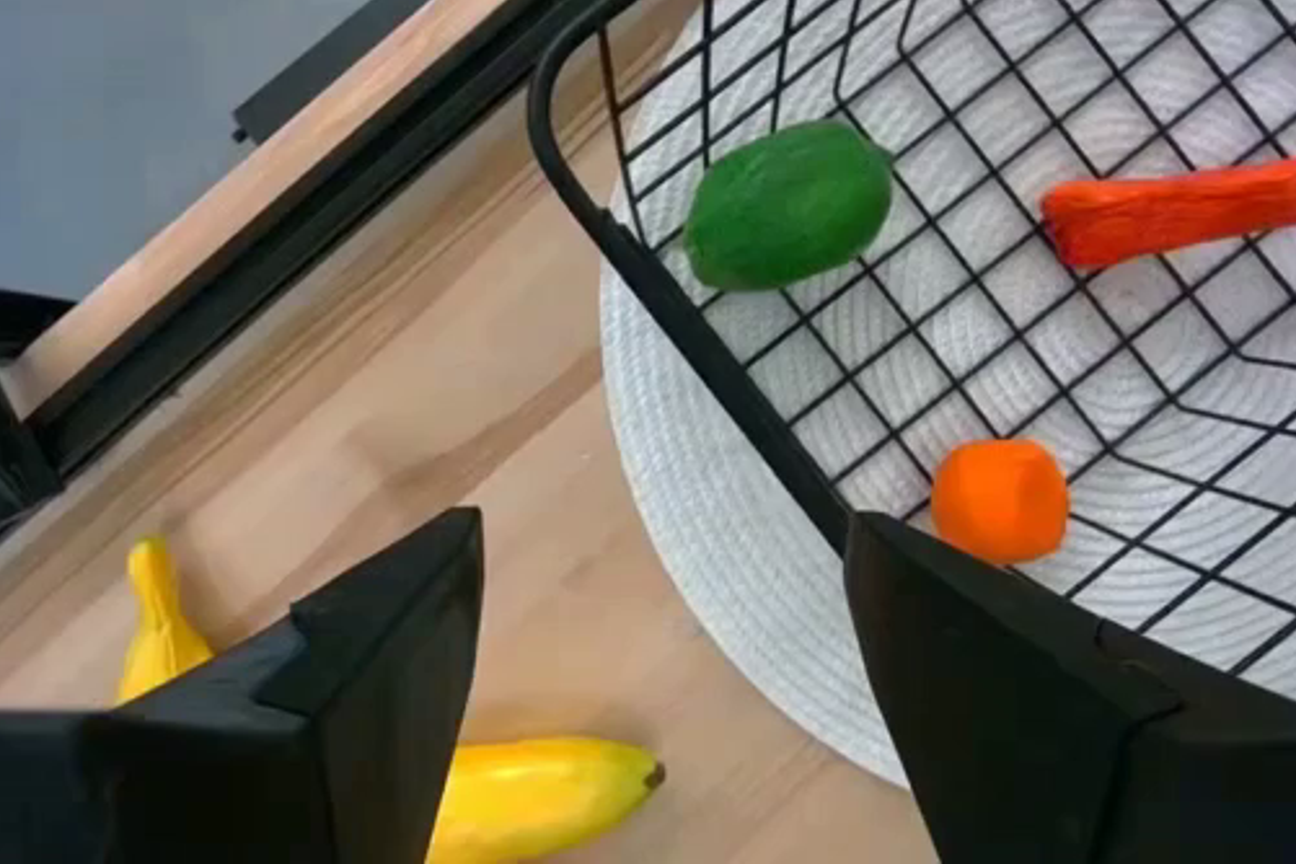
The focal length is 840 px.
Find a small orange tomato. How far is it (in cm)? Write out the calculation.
Pixel: (997, 495)
Edge pixels: (929, 503), (1069, 503)
Apparent span = 1069 - 929 = 140 px
Actual span ~ 4.2 cm
Depth = focal length * actual span / apparent span = 840 * 4.2 / 140 = 25.2 cm
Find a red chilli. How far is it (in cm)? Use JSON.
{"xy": [1235, 205], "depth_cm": 25.8}
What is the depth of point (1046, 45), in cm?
28.9
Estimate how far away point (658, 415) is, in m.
0.292
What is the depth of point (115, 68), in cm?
113.5
